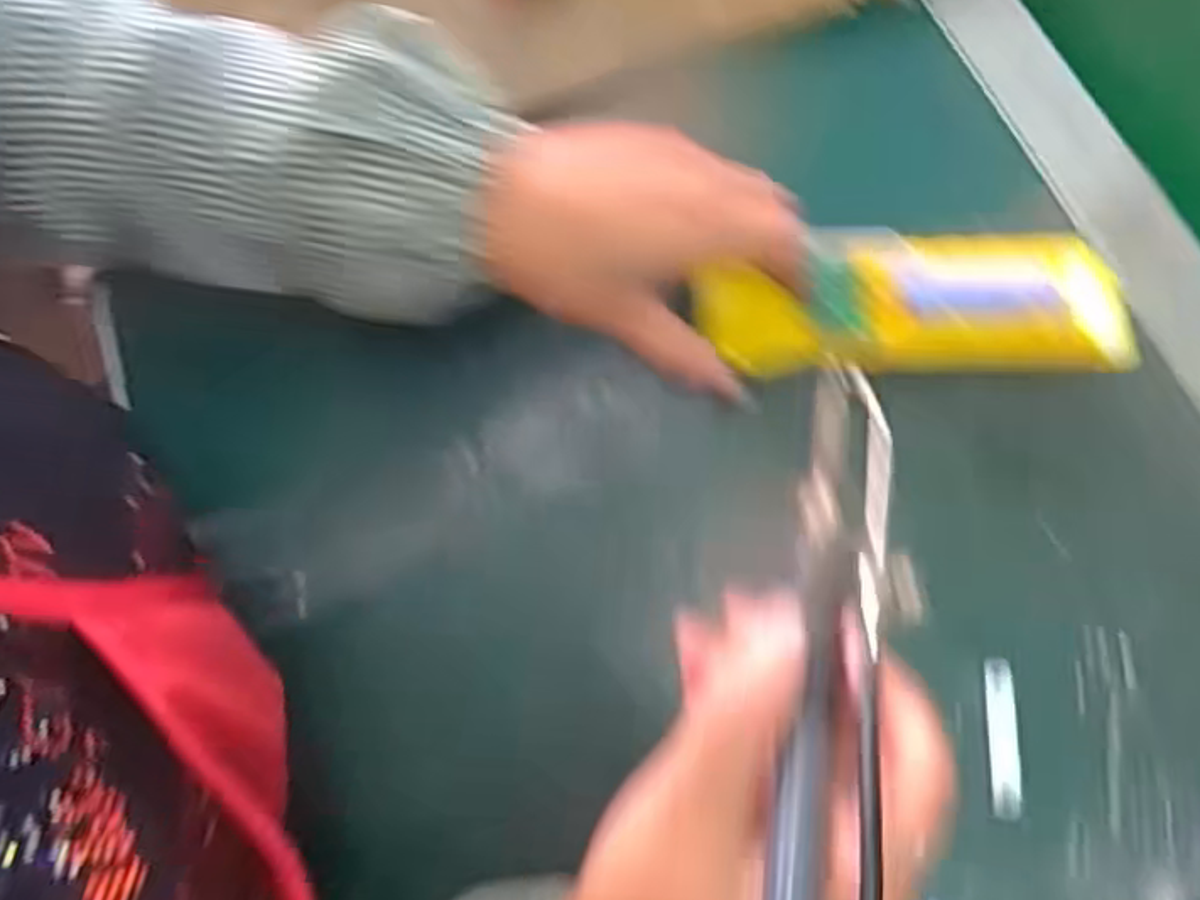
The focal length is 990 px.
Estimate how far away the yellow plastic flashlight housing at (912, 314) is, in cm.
39.4
